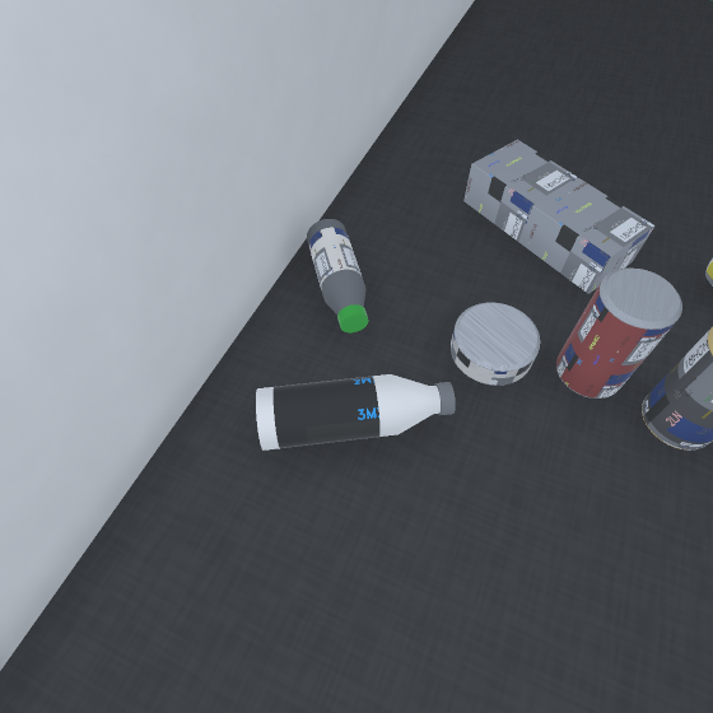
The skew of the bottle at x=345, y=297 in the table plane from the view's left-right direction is 76°.
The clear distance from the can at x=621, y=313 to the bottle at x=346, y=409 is 121mm.
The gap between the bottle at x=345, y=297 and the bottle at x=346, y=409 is 71mm.
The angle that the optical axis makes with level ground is 56°.
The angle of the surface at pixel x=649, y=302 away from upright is 90°.
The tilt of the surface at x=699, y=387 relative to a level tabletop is 90°.
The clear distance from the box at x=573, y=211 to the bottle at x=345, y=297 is 174mm.
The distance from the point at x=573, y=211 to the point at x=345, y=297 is 278mm.
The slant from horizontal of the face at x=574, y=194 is 0°.
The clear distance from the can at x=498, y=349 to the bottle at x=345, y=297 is 88mm.
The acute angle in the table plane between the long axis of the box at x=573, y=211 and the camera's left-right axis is 52°.
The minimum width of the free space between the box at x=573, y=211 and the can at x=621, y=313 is 75mm.
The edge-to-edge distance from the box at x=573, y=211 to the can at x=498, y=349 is 103mm.
